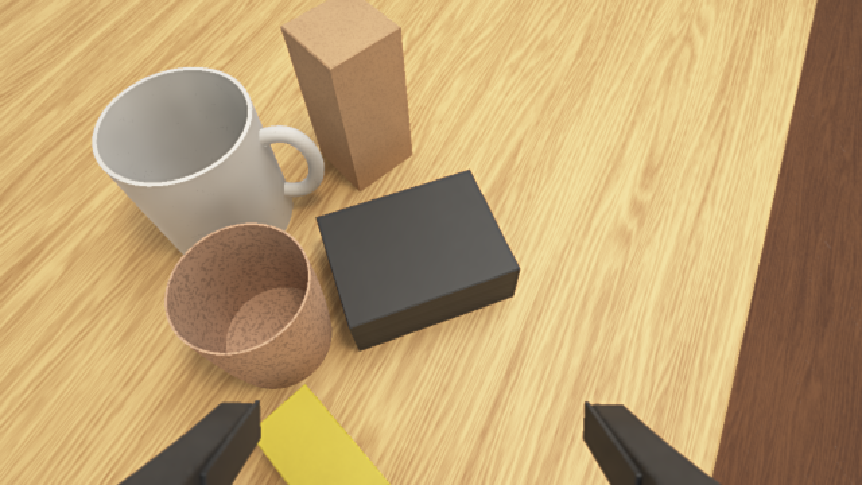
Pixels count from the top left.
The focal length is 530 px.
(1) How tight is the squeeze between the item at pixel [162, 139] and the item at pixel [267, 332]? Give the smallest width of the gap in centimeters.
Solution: 2.5 cm
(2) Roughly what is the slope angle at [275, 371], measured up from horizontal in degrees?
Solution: 87 deg
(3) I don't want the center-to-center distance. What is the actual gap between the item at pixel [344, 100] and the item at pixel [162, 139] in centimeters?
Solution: 1.8 cm
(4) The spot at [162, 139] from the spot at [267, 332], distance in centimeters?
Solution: 14.5 cm
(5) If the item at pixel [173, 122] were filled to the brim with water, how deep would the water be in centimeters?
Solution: 9.0 cm
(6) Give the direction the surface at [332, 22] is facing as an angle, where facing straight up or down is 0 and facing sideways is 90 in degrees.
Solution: 0 deg
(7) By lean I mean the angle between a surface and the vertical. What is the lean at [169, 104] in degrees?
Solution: 0 deg
